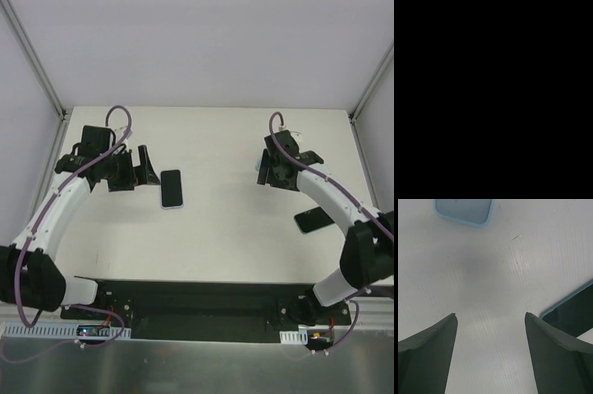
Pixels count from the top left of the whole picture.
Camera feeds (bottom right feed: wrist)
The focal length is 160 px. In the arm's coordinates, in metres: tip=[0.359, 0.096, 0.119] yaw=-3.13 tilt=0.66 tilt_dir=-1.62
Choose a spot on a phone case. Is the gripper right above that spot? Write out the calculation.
Phone case: pixel (465, 209)
Spot straight below the gripper: (488, 293)
Gap right in the image ≈ -0.031 m
Gap up in the image ≈ 0.119 m
Image right, in the arm's axes = (cos(yaw), sin(yaw)) = (cos(-3.13), sin(-3.13)) = (-1.000, -0.012)
Image up, in the arm's axes = (-sin(yaw), cos(yaw)) = (0.012, -1.000)
Move = gap right × image right + gap up × image up = -0.031 × (-1.000, -0.012) + 0.119 × (0.012, -1.000) = (0.032, -0.119) m
Goal = tip + move = (0.359, 0.096) + (0.032, -0.119) = (0.391, -0.023) m
Length of the move = √(0.032² + (-0.119)²) = 0.123 m
Lined up (within 0.02 m)? 0.123 ≥ 0.02, so no
